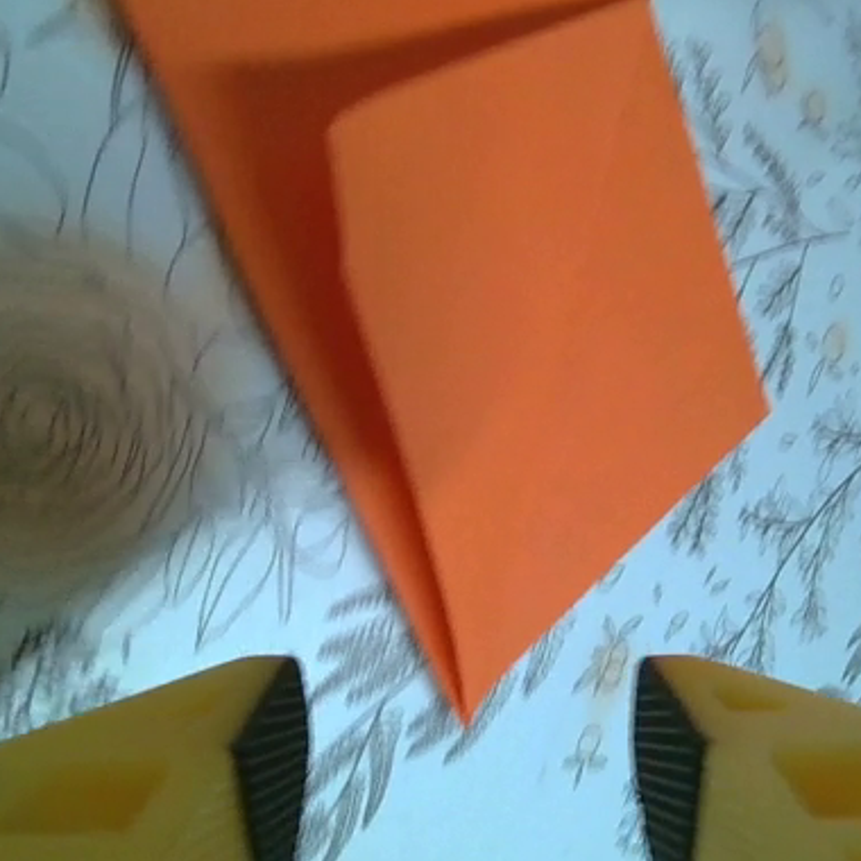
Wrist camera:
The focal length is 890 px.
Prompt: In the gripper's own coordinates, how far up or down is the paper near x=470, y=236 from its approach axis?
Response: up by 0.032 meters

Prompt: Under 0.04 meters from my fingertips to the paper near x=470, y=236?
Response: no

